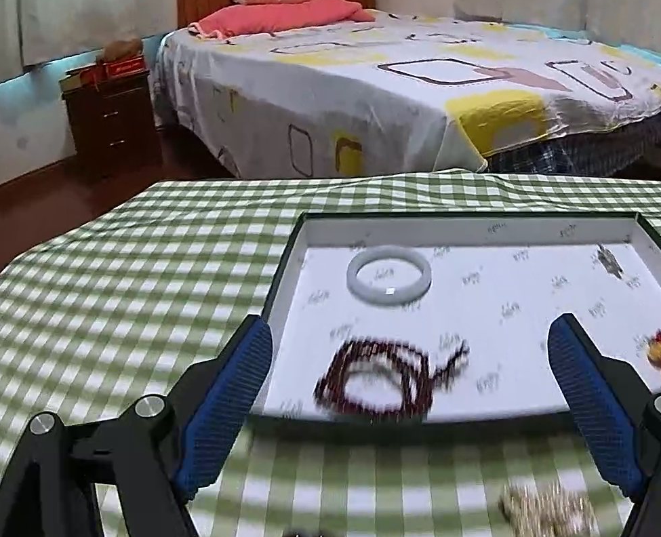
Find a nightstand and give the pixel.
(x=106, y=114)

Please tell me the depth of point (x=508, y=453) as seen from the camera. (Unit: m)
0.207 m

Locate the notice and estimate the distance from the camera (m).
I can't spot any notice.

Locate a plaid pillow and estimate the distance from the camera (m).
I can't answer that: there isn't a plaid pillow in the photo.

